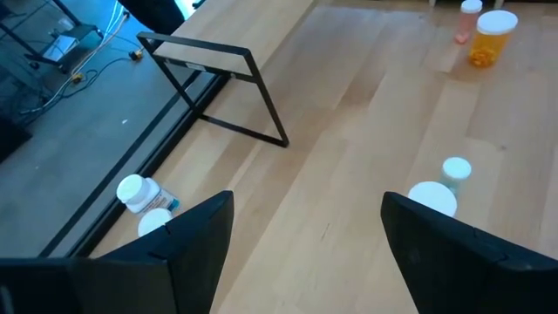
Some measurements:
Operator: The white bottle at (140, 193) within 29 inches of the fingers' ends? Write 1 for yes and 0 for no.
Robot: 1
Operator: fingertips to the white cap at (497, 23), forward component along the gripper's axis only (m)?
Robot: 0.330
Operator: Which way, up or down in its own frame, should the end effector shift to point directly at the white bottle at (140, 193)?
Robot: down
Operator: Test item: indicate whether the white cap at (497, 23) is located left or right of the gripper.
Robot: right
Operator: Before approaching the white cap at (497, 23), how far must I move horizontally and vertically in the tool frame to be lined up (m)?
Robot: 0.286 right / 0.101 up
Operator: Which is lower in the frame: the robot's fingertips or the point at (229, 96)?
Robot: the robot's fingertips
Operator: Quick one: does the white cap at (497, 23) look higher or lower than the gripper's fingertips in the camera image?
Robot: higher
